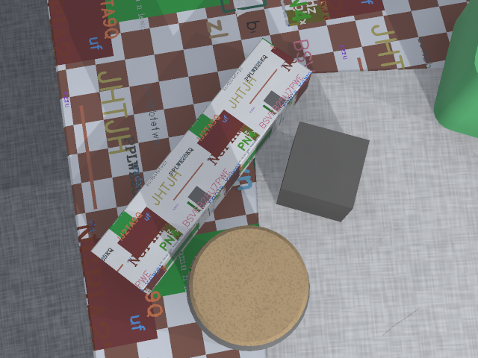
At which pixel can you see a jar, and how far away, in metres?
(248, 288), 0.328 metres

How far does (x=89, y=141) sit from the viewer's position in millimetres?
487

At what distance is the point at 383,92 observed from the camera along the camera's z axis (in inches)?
19.60

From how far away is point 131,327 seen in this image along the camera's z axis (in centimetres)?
45.3

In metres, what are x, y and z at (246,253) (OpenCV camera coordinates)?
(0.004, 0.038, 0.332)

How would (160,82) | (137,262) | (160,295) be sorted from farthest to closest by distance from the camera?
(160,82) → (160,295) → (137,262)

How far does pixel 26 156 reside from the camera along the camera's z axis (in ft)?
4.543

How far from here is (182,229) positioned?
433 mm

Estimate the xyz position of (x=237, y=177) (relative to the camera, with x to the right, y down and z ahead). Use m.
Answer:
(-0.001, -0.001, 0.469)

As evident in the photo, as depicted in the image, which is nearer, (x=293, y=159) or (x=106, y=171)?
(x=293, y=159)

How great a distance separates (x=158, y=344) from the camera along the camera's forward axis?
1.480 feet

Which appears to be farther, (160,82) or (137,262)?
(160,82)

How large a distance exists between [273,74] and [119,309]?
0.199 m

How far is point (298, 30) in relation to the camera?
0.511 m

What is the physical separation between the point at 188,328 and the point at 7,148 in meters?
1.056

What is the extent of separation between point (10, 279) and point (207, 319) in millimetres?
1101

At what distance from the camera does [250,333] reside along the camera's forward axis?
0.322 metres

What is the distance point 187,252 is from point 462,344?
0.667 feet
